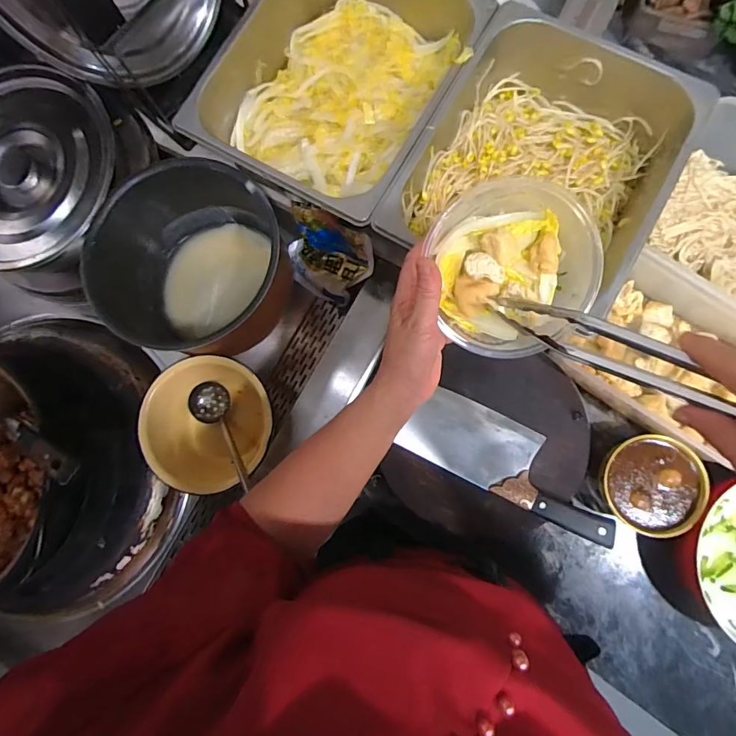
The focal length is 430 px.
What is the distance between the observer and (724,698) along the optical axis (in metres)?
0.498

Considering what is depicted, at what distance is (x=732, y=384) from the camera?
9.31 inches

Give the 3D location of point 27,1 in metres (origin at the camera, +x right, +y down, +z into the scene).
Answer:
(-0.380, -0.409, 0.490)

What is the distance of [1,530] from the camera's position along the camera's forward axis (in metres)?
0.530

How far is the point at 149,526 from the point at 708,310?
76.6cm

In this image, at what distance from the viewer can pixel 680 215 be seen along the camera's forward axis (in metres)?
0.559

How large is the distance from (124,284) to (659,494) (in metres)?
0.700

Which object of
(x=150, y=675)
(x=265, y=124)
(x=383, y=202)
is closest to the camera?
(x=150, y=675)

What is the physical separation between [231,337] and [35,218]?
29.6cm

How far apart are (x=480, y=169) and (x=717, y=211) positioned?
31.6 cm

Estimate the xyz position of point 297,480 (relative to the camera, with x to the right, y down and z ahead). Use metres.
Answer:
(-0.061, 0.096, 0.375)

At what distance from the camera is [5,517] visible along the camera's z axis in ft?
1.728

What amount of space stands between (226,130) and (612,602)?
757mm

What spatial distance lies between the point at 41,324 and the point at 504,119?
2.365 ft

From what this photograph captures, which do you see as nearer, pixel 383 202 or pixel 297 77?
pixel 383 202

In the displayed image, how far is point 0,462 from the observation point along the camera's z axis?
528 mm

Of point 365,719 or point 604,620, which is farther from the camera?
point 604,620

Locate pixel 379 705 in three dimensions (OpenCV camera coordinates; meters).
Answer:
(0.006, 0.181, 0.232)

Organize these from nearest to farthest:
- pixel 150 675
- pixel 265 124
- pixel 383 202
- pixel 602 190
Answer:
1. pixel 150 675
2. pixel 383 202
3. pixel 602 190
4. pixel 265 124

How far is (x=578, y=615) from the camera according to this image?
0.519 m

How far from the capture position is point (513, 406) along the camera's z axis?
0.516m

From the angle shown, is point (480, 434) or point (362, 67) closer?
point (480, 434)

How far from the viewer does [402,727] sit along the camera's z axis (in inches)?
9.00
